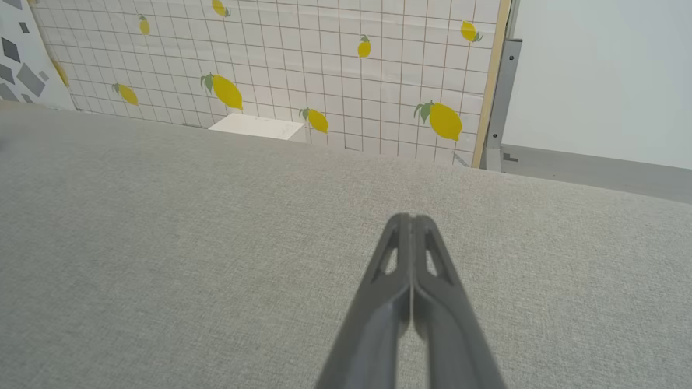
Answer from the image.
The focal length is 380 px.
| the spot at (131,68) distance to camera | 1.16 m. |
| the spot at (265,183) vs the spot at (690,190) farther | The spot at (690,190). |
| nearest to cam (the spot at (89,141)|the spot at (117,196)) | The spot at (117,196). |
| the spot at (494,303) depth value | 0.27 m. |
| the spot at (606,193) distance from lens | 0.40 m. |
